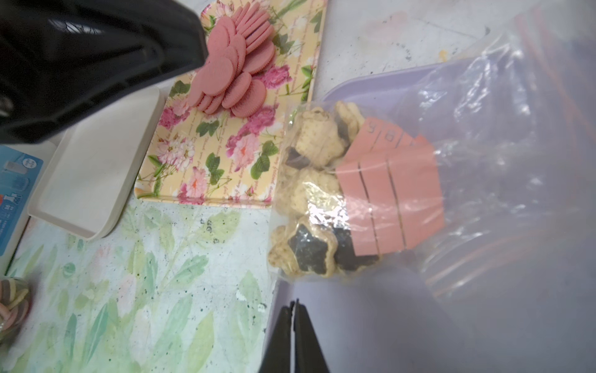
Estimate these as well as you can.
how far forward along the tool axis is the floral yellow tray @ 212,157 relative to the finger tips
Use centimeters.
15.2 cm more.
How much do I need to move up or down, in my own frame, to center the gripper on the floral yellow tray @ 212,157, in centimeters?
That's 2.2 cm up, gripper frame.
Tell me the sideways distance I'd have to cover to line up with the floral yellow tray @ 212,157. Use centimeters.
Estimate: 8.8 cm left.
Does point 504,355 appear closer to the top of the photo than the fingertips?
No.
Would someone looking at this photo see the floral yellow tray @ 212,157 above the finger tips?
Yes.
